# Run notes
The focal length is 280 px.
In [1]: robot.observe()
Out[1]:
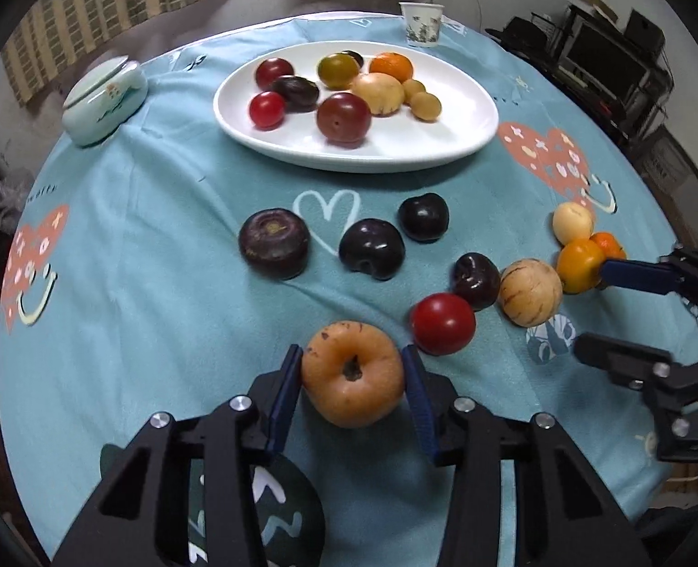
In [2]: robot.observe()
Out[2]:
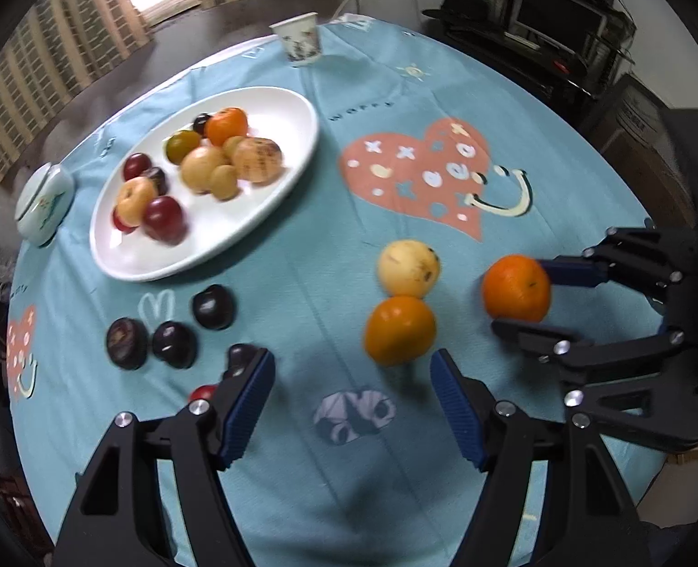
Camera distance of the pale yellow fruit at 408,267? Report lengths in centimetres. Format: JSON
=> {"result_cm": 15.4}
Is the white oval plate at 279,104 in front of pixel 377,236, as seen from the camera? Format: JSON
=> {"result": false}
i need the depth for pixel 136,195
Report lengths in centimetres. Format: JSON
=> {"result_cm": 17.9}
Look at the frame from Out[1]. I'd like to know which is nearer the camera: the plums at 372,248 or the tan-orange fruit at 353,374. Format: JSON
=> {"result": "tan-orange fruit"}
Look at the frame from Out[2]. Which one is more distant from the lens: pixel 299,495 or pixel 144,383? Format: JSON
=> {"result": "pixel 144,383"}
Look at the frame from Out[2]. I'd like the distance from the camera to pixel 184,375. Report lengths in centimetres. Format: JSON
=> {"result_cm": 16.5}
